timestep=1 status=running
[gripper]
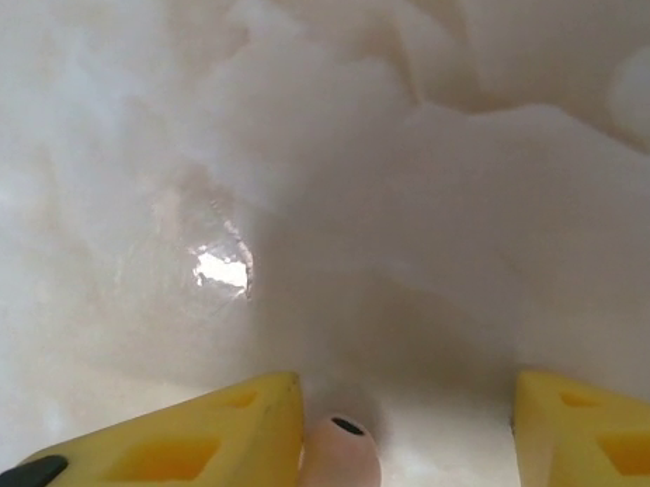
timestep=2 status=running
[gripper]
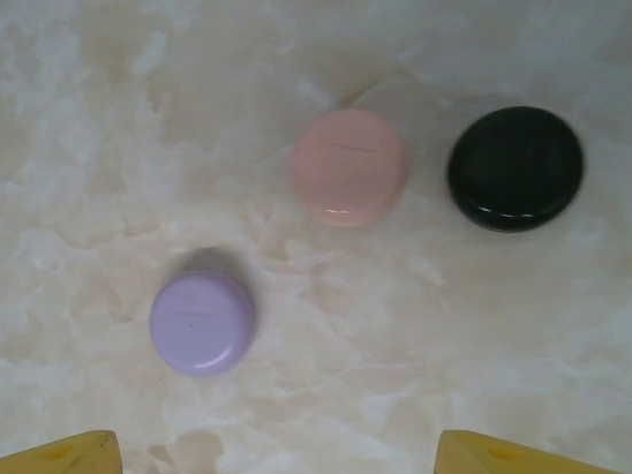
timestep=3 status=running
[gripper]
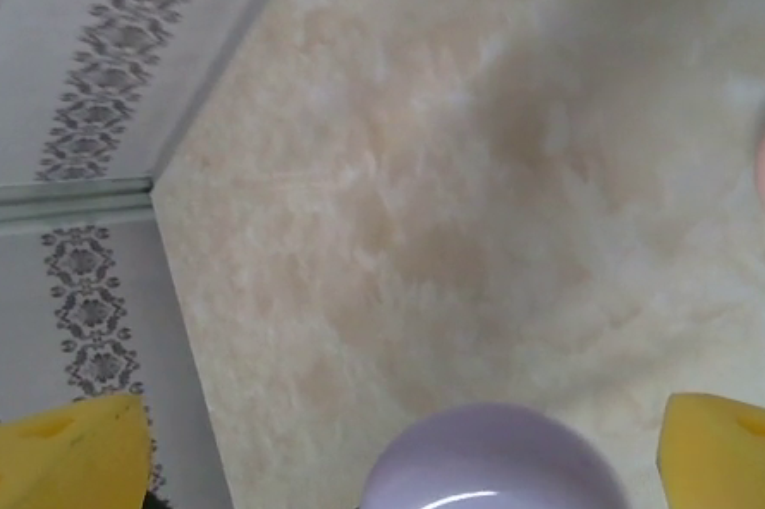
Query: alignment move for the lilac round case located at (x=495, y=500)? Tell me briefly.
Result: Roughly 1.5 cm to the right and 2.5 cm down.
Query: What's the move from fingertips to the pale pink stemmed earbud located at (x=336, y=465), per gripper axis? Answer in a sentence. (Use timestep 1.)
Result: The fingertips need to go 1.2 cm to the left, 1.2 cm down and 0.4 cm back.
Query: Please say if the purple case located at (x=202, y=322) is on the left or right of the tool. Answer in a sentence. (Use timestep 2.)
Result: That's left.
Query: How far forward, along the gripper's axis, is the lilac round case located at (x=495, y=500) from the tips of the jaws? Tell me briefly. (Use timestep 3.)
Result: About 0.8 cm along the axis.
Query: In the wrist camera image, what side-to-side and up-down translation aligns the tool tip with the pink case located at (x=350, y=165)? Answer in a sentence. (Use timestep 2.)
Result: You'd go 3.0 cm to the right and 3.4 cm up.
